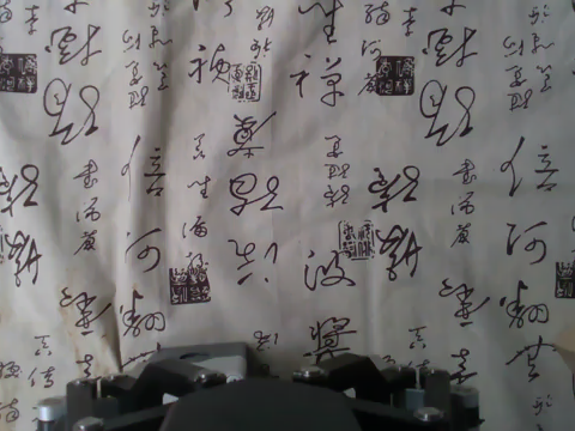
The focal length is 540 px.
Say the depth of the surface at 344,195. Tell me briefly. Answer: 42.3cm or so.
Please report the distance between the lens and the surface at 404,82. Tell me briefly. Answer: 42.6cm, roughly.
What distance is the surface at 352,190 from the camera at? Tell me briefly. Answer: The camera is 42.3cm from the surface at 352,190.
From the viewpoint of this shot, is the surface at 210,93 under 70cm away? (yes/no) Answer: yes
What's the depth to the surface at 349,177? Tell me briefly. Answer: Its depth is about 42.3cm.
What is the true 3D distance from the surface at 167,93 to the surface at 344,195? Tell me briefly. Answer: About 15.8cm, straight-line.
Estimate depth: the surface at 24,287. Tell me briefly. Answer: Roughly 40.8cm from the viewpoint.
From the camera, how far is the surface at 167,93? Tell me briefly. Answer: The surface at 167,93 sits about 41.4cm away.
